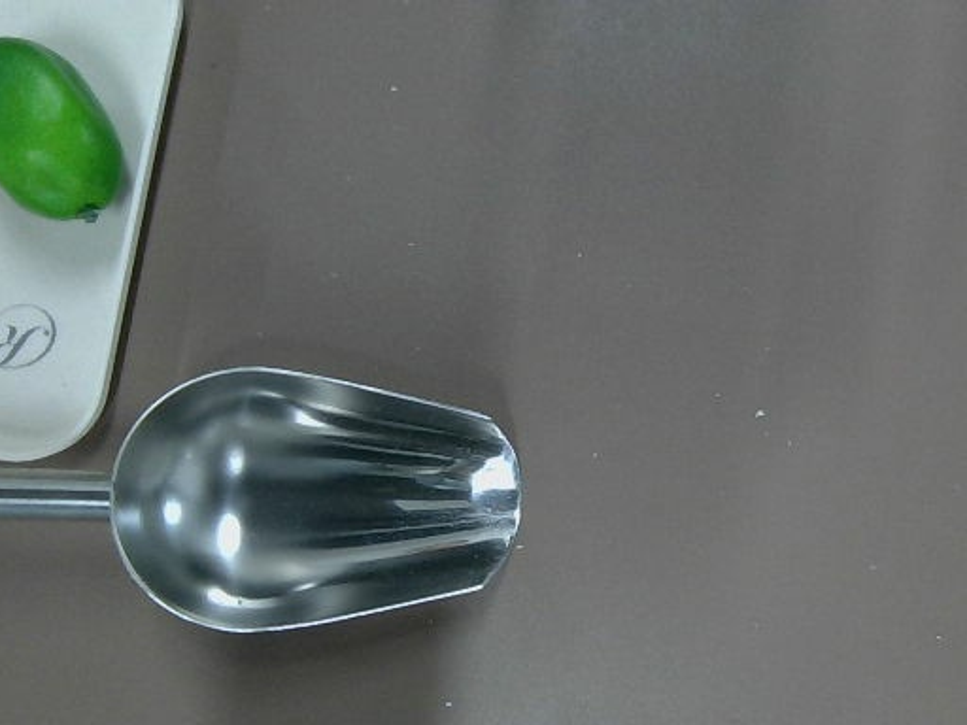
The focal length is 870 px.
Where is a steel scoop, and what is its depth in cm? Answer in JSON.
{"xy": [272, 499], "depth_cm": 33.7}
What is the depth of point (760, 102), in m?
0.364
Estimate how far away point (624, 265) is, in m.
0.364
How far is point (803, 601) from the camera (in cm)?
36.7
